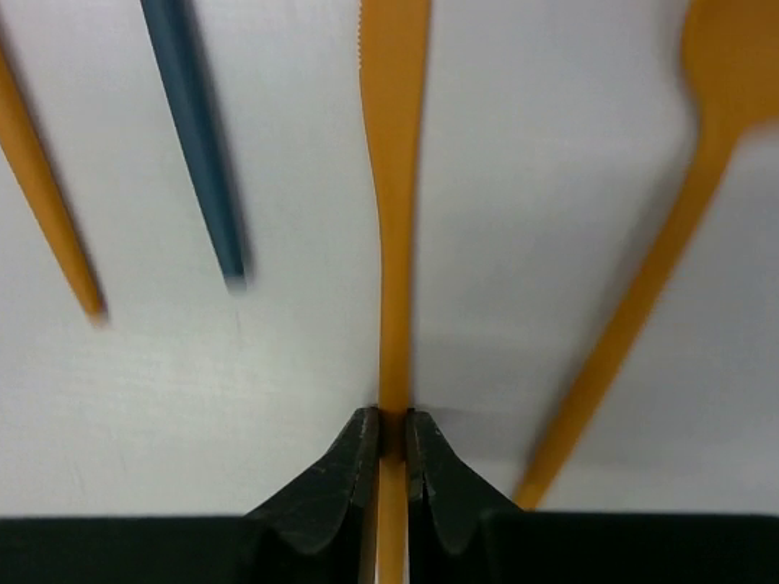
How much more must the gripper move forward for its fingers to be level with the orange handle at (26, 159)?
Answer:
Approximately 0.034 m
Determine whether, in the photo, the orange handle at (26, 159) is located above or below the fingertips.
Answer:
Above
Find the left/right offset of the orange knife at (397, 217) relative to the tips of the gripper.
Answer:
0.001 m to the right
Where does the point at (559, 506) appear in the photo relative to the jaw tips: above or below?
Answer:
Below
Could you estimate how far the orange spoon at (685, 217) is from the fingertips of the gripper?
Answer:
Approximately 0.085 m
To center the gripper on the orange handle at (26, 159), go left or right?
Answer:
Left
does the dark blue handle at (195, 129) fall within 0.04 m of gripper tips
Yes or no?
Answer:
No
